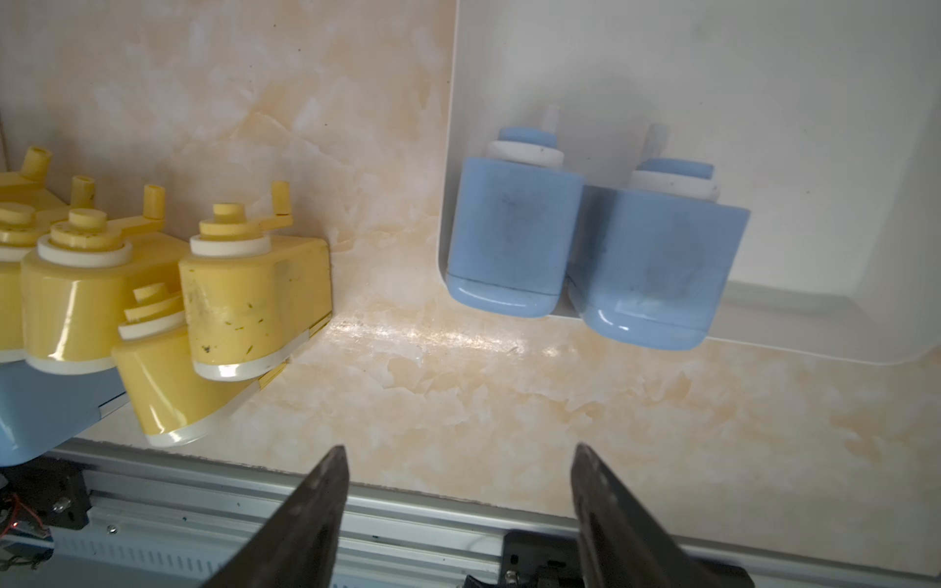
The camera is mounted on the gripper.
In a left-right mirrored copy of this photo, which side shows the yellow sharpener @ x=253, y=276, right or left?
Answer: right
To drag the yellow sharpener away from the centre of the photo, which way should it be pulled, left or right?
Answer: left
